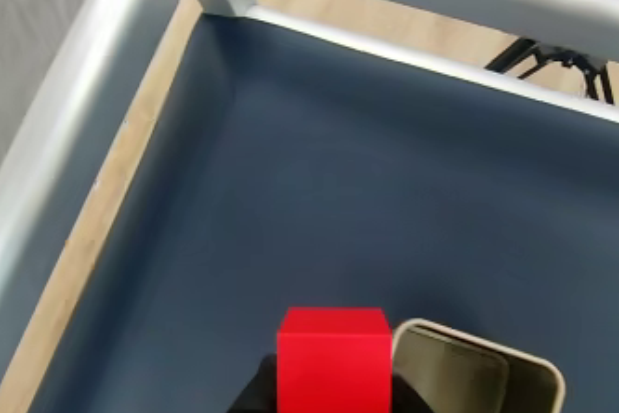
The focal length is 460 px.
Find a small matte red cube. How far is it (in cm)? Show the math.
Location: (318, 389)
Endpoints: (277, 374), (391, 374)
Span in pixels = 391 - 277 = 114 px
Actual span ≈ 3.1 cm
Distance from the camera = focal length * actual span / span in pixels = 460 * 3.1 / 114 = 12.5 cm
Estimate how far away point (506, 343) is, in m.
0.264
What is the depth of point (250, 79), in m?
0.282
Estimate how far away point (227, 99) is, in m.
0.283
